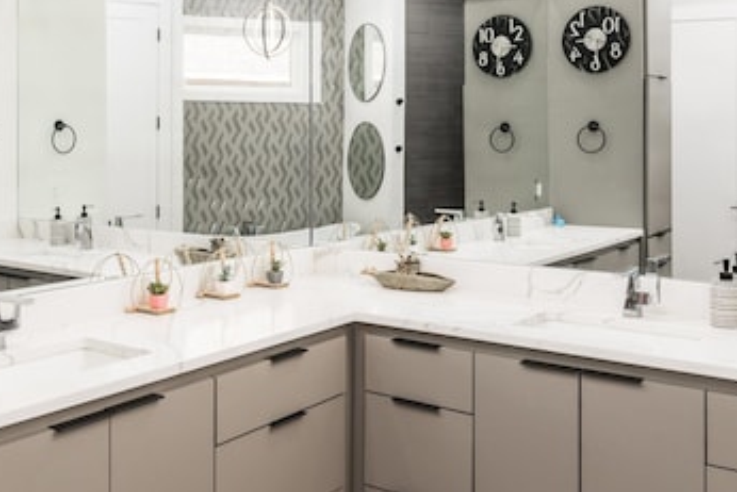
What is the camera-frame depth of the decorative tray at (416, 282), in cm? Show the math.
Opposite edges: (370, 276), (454, 281)
Physical size parallel to the image plane ≈ 27.9 cm
Size in the image = sqrt((454 - 370)^2 + (281 - 276)^2) = 84 px
Focal length ≈ 920 px
Depth = focal length * physical size / size in the image = 920 * 27.9 / 84 = 305.6 cm
